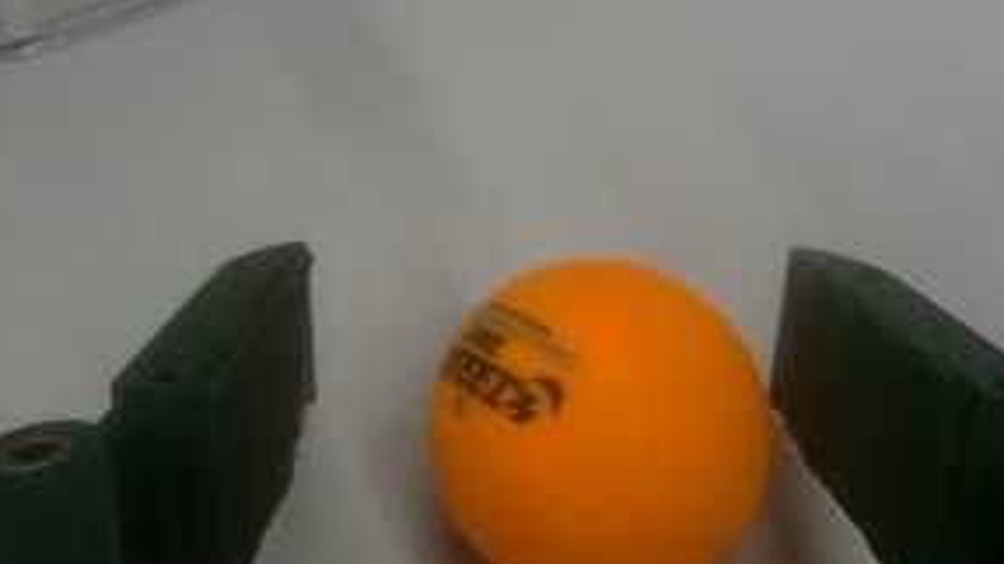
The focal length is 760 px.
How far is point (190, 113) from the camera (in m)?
0.156
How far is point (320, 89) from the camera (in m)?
0.157
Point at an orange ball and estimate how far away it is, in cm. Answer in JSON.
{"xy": [596, 404], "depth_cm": 7.7}
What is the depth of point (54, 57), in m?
0.168
